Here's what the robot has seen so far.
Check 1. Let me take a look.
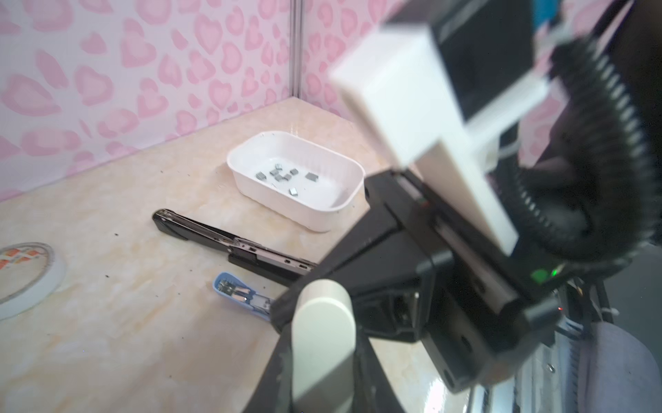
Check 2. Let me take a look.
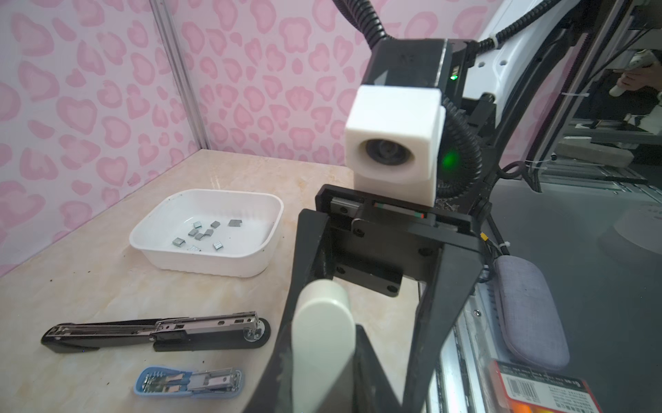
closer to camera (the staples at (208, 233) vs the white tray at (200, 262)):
The white tray
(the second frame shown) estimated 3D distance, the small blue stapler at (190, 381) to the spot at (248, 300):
115 millimetres
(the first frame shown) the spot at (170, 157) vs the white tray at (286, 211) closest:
The white tray at (286, 211)
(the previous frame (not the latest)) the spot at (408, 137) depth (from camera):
61 millimetres
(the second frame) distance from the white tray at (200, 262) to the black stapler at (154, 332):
102 millimetres
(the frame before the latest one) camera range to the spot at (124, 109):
489 millimetres
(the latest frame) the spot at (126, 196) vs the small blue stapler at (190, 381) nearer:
The small blue stapler at (190, 381)
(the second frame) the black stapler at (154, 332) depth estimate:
302 millimetres
